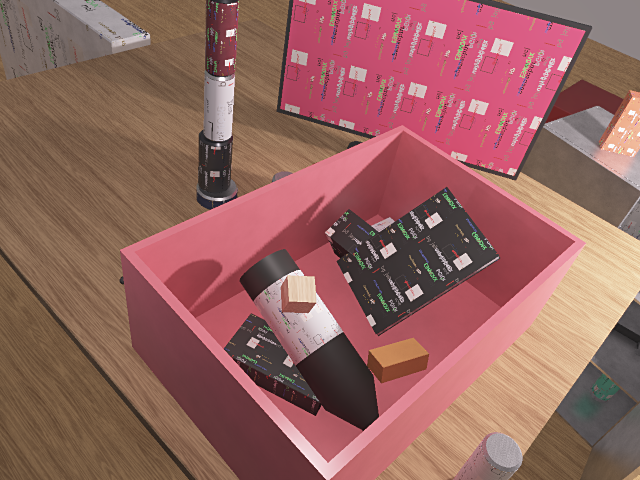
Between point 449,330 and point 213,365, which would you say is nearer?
point 213,365

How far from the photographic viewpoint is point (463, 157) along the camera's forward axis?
4.136ft

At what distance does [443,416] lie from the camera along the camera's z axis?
34.88 inches

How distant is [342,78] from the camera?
3.992 feet

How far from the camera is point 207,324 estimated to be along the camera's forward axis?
3.082 feet

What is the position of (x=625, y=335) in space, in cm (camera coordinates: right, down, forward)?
(99.0, 31.0, 180.2)

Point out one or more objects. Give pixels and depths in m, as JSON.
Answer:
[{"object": "bottle", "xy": [314, 344], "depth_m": 0.798}, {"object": "can", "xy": [218, 107], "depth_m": 1.003}]

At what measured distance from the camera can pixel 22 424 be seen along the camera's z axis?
1589mm

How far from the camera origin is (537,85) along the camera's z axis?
1.114 m

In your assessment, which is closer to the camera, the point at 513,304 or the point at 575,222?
the point at 513,304

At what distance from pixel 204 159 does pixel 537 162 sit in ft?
3.374

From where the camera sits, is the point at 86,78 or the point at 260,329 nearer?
the point at 260,329

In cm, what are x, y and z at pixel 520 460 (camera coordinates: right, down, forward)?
(25.4, 28.0, 70.5)

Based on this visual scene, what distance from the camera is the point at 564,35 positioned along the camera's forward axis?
1042 millimetres

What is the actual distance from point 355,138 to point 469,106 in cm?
34.0

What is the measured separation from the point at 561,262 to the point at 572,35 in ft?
1.517

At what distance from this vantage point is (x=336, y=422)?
0.846 meters

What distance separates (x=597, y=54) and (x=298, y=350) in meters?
4.493
